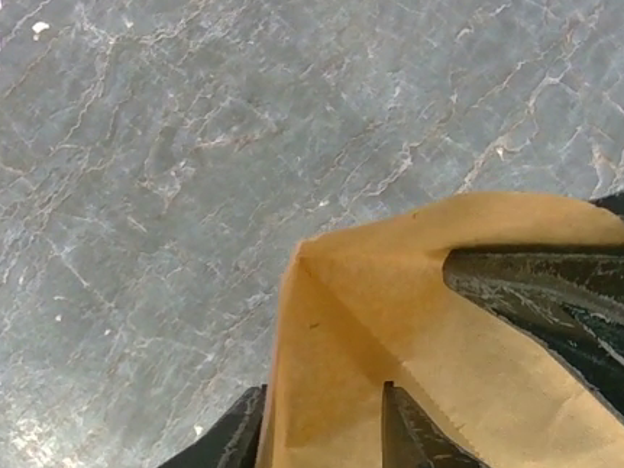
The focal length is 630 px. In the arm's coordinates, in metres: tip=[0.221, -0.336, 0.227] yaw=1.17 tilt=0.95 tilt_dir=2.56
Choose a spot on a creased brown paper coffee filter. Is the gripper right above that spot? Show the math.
Creased brown paper coffee filter: at (534, 412)
Where the gripper would land: (237, 371)
Error right in the image ≈ 0.057 m
Error up in the image ≈ -0.005 m
Image right, in the arm's axes = (cos(yaw), sin(yaw)) = (cos(1.17), sin(1.17)) = (0.390, 0.921)
Image up, in the arm's axes = (-sin(yaw), cos(yaw)) = (-0.921, 0.390)
Move = error right × image right + error up × image up = 0.057 × (0.390, 0.921) + (-0.005) × (-0.921, 0.390) = (0.027, 0.051) m
New position = tip + move = (0.221, -0.336) + (0.027, 0.051) = (0.248, -0.285) m
Length of the move = √(0.027² + 0.051²) = 0.058 m
Lined up (within 0.02 m)? 0.058 ≥ 0.02, so no
